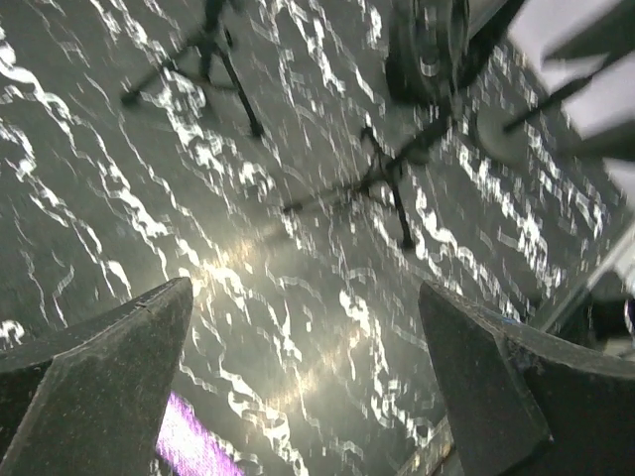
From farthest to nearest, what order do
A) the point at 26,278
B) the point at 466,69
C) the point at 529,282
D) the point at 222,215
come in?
the point at 529,282, the point at 466,69, the point at 222,215, the point at 26,278

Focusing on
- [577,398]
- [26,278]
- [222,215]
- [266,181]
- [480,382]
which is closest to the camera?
[577,398]

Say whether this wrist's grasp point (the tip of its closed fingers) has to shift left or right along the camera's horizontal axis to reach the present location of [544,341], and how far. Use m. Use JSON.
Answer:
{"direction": "right", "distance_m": 0.055}

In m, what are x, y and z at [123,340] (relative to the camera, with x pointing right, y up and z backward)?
(-0.046, -0.024, -0.095)

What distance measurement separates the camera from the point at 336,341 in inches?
17.80

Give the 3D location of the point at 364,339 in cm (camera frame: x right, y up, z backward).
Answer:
(6.5, -11.8, -46.5)

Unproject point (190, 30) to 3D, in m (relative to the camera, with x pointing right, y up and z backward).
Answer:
(-0.153, 0.268, -0.490)

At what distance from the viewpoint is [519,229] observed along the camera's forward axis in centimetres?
59.3

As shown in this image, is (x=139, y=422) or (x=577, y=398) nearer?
(x=577, y=398)

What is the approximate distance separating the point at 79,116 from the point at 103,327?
1.356ft

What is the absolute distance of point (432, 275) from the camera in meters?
0.52

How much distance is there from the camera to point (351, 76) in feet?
1.83

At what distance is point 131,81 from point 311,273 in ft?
1.00

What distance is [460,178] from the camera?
0.58m

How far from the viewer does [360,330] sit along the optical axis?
0.47m

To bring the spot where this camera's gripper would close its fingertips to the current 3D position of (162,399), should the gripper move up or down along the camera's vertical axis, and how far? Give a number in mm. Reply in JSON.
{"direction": "down", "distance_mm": 31}

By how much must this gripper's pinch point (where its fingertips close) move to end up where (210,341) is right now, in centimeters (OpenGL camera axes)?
(-10.2, -8.7, -25.7)

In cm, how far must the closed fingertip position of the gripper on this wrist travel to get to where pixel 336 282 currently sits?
32.5

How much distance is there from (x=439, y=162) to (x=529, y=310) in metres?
0.25

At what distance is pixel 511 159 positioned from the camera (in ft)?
1.99

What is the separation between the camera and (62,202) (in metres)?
0.39

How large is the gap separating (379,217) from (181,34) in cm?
34.3

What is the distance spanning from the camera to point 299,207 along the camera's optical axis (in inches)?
18.84

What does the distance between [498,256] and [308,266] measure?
297 millimetres

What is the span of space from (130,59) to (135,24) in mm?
52

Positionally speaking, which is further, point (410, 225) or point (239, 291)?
point (410, 225)

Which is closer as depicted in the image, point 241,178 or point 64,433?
point 64,433
